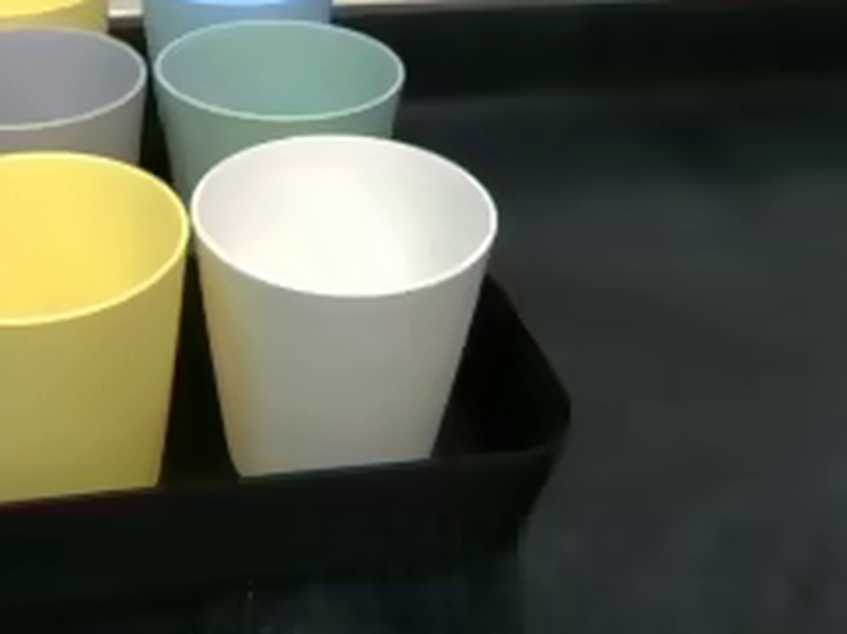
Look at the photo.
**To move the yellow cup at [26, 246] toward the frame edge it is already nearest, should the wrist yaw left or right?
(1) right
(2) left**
(1)

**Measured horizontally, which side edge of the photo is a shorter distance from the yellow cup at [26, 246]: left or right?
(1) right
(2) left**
(2)

